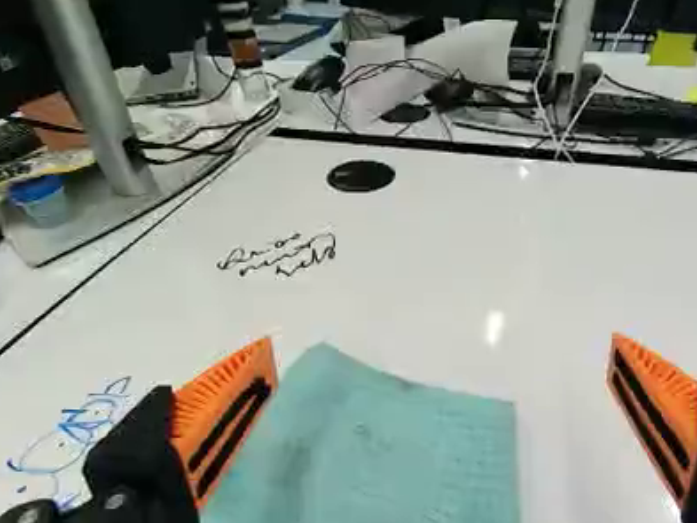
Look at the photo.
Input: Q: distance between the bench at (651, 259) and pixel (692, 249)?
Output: 5.4 centimeters
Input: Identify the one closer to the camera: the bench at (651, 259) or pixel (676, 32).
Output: the bench at (651, 259)
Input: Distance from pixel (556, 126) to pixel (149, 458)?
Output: 64.8 centimeters
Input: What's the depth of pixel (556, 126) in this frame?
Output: 59.3 centimeters
